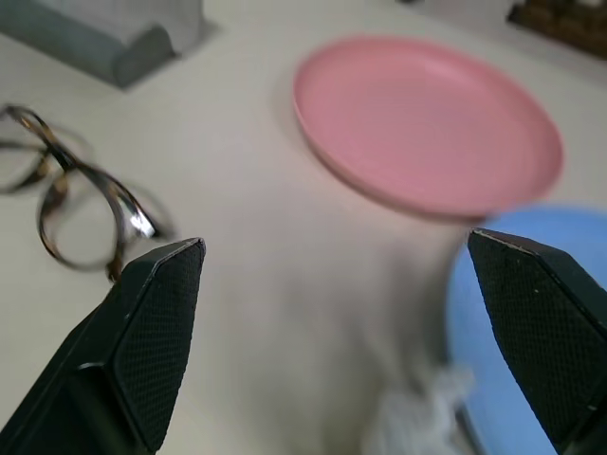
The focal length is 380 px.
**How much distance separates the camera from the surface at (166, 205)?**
21.0 cm

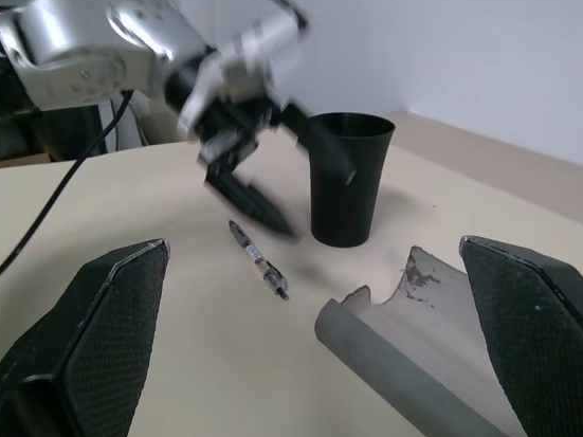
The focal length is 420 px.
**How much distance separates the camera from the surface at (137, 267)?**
8.0 cm

